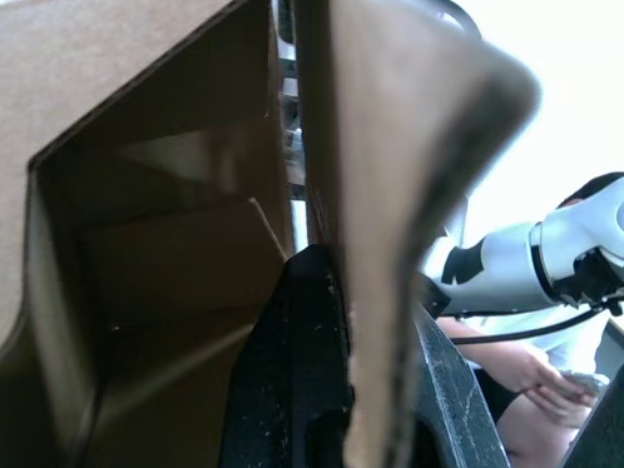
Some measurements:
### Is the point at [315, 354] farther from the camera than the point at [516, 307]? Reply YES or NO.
NO

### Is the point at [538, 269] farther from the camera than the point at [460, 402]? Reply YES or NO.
YES

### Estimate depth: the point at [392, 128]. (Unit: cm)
6.3

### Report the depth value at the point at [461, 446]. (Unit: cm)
6.4

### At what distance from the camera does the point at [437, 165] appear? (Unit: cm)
5.4

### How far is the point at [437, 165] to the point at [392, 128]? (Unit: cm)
1.1

